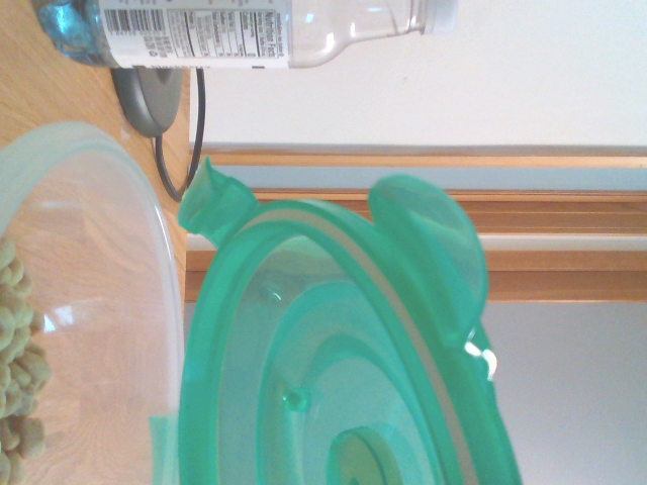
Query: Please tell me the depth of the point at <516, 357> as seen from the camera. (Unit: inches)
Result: Roughly 94.5 in
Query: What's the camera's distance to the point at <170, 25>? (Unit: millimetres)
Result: Roughly 296 mm
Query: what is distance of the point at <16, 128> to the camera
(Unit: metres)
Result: Roughly 0.287 m
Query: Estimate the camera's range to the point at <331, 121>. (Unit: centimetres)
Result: Roughly 96.8 cm
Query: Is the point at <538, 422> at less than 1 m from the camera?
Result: No
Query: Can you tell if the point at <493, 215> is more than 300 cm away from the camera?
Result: No
